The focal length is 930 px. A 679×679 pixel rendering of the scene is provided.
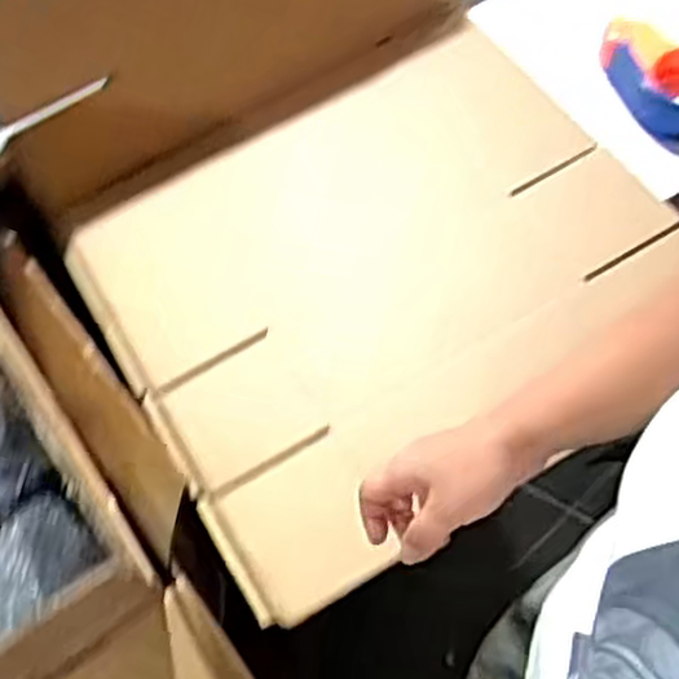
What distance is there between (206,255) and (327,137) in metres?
0.160

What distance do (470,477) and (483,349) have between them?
0.756ft

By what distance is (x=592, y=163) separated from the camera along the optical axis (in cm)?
87.2

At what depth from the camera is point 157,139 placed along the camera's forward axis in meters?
0.927

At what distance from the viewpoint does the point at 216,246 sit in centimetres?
84.5

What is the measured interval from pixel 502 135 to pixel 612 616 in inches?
23.34

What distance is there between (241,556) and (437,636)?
706 millimetres

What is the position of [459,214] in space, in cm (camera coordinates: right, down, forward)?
(10.8, -11.5, 84.6)

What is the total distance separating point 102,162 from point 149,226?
0.310 feet

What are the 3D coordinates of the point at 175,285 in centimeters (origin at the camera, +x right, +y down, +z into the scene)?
(-15.0, -5.0, 83.7)

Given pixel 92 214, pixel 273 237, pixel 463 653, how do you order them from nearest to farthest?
pixel 273 237
pixel 92 214
pixel 463 653

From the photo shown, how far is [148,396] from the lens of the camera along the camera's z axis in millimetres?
808

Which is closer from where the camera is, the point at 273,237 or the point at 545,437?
the point at 545,437

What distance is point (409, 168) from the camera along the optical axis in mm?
850

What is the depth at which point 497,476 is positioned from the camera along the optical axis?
1.877 feet

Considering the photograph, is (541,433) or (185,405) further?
(185,405)

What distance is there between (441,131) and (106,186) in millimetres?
340

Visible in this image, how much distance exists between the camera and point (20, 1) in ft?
2.506

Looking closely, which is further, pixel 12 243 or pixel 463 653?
pixel 463 653

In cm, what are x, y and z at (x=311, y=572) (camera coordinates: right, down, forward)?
(-2.3, 17.7, 71.5)

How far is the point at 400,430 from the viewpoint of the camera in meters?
0.762

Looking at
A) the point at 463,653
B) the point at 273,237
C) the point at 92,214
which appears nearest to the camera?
the point at 273,237

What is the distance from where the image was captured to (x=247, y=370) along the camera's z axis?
0.798m
